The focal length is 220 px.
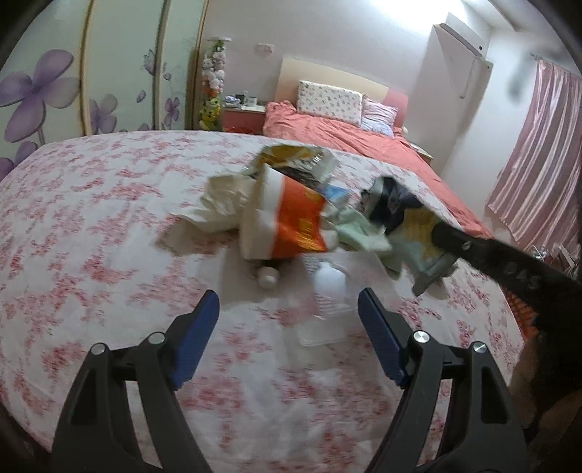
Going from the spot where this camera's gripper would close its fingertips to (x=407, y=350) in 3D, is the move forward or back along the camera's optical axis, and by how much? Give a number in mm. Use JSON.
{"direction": "back", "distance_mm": 63}

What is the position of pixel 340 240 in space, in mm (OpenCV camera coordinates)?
(56, 4, 244)

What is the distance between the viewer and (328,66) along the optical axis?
1760 mm

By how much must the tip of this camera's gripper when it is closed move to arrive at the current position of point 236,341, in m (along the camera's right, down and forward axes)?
(-0.038, 0.039, 0.014)

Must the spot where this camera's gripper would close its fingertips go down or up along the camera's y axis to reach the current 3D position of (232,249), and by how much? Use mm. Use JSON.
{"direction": "up", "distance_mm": 23}

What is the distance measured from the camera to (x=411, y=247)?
0.148m

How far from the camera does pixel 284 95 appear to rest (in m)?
1.884

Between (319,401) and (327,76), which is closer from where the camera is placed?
(319,401)

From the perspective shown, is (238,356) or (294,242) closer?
(238,356)

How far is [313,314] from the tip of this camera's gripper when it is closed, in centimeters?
5.6

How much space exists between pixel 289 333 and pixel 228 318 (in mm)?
47

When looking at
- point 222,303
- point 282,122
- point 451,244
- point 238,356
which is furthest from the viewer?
point 282,122

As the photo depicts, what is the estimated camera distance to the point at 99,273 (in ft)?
0.481

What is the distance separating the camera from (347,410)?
11.8 cm

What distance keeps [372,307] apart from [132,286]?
0.591 ft

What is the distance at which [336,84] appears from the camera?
1841 mm

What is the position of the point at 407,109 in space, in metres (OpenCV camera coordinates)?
(1.391, -1.522, 2.067)

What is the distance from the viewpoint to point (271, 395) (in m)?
0.120

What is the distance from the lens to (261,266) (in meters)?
0.199

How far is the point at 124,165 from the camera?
279 mm

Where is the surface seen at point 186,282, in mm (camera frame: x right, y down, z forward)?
(-86, 37, 169)

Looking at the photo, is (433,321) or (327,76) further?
(327,76)

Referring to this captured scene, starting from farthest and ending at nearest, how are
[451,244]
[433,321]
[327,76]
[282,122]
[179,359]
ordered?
[327,76]
[282,122]
[433,321]
[451,244]
[179,359]

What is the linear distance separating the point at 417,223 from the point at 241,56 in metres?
2.391

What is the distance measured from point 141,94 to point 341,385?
1645mm

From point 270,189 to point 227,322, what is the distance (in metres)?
0.109
